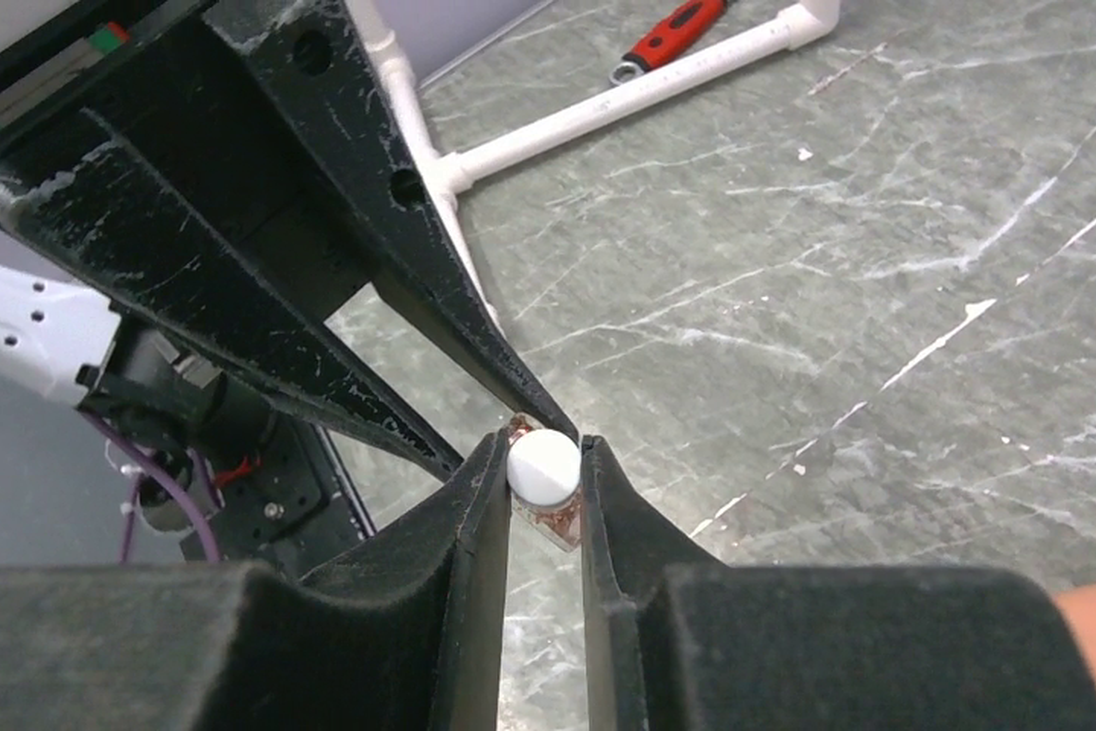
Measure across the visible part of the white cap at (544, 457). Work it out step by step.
True span ≈ 1.5 cm
Opposite edges: (544, 430), (544, 506)
Span in pixels = 506 - 430 = 76 px
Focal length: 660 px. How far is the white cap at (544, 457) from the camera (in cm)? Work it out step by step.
Distance = focal length * true span / span in pixels = 660 * 1.5 / 76 = 13.0 cm
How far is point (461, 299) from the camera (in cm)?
15.2
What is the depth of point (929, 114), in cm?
51.4
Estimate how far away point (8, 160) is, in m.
0.101
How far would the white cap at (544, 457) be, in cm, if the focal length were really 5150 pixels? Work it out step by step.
Distance = focal length * true span / span in pixels = 5150 * 1.5 / 76 = 101.6 cm
